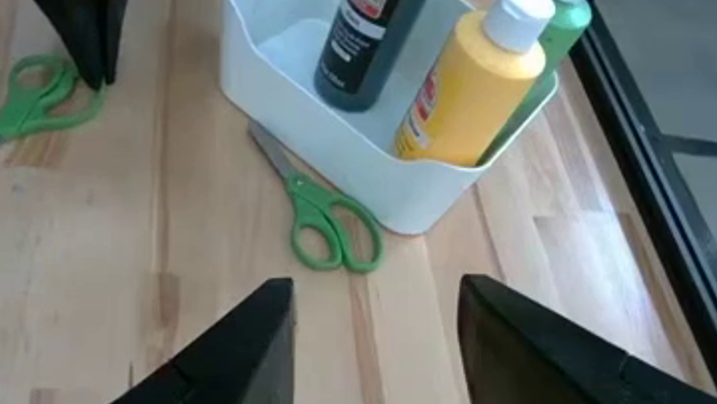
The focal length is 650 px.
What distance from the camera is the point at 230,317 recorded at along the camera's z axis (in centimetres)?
8.8

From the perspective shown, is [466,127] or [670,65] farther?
[670,65]

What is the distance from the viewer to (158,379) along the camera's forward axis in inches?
2.78

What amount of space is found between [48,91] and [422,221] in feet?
0.799

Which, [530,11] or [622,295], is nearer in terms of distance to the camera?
[530,11]

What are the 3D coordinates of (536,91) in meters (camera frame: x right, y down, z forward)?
(0.101, -0.063, 0.377)

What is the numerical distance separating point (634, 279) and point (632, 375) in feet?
1.387

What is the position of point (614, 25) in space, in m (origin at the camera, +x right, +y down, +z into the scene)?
(0.938, -0.651, 2.439)

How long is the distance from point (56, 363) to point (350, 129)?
7.75 inches

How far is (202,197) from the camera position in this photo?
38.6 centimetres

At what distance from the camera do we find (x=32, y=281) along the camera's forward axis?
32.4cm

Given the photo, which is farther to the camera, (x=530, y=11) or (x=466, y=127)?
(x=466, y=127)

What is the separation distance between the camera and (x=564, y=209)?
482mm

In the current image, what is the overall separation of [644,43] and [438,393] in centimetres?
240.6

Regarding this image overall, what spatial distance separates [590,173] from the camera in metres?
0.514

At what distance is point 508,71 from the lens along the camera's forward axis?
313mm

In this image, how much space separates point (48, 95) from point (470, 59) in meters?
0.255

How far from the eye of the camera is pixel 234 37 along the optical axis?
390mm

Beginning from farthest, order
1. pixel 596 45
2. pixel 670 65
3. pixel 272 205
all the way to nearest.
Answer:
pixel 670 65 → pixel 596 45 → pixel 272 205

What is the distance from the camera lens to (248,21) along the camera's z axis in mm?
434

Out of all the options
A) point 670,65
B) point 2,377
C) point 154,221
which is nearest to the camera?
point 2,377

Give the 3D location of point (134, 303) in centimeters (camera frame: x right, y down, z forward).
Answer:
(-11.7, 5.3, 33.5)

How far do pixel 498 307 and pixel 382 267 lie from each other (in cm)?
30.3
